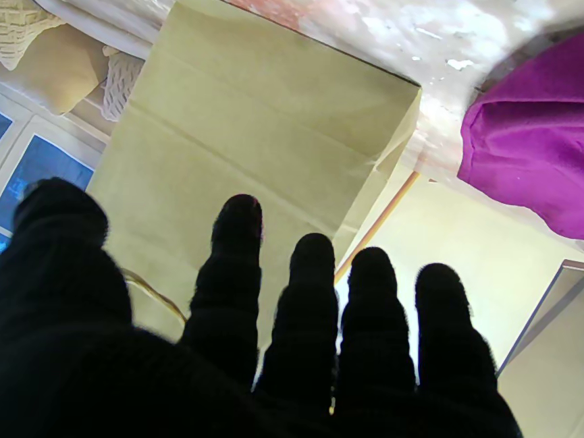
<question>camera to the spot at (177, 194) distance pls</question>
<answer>Looks like 29.0 cm.</answer>
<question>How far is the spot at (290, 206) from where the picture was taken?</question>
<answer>26.2 cm, roughly.</answer>
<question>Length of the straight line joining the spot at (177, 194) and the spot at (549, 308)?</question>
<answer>I'd say 60.3 cm.</answer>
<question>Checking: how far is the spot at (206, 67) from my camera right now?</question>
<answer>Depth: 28.8 cm.</answer>
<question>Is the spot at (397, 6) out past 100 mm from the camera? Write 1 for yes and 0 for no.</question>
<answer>1</answer>
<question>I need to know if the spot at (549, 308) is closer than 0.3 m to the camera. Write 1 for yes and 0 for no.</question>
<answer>0</answer>
